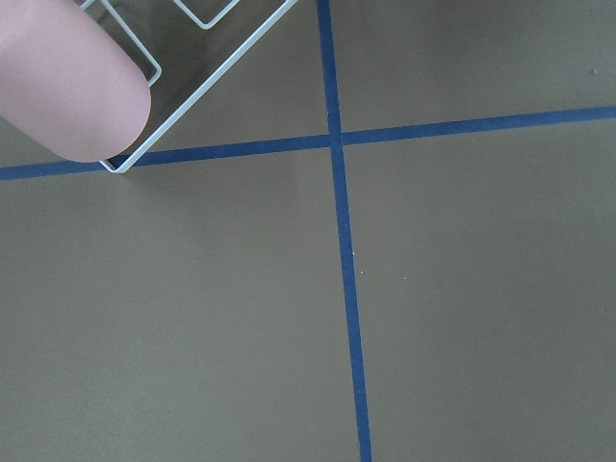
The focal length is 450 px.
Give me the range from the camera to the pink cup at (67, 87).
229 millimeters
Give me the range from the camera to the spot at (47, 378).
360 millimeters
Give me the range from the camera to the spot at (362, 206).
352 millimeters
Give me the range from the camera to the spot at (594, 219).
355 millimeters
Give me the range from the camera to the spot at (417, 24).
341 millimeters
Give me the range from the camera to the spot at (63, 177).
347 millimeters
